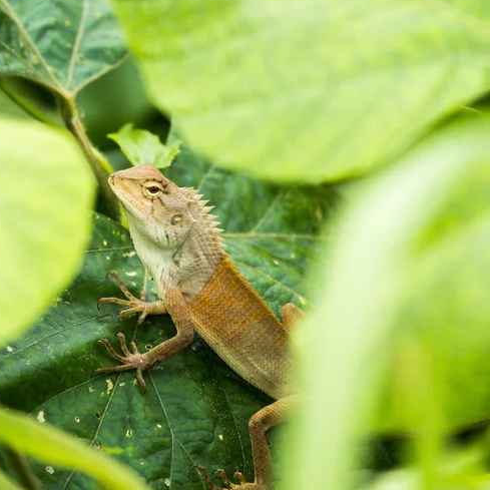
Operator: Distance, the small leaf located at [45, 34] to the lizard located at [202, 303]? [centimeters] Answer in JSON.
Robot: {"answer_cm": 8.6}
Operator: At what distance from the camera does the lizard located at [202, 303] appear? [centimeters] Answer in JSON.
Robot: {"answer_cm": 29.8}
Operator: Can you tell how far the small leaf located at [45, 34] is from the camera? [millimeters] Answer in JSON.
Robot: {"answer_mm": 291}
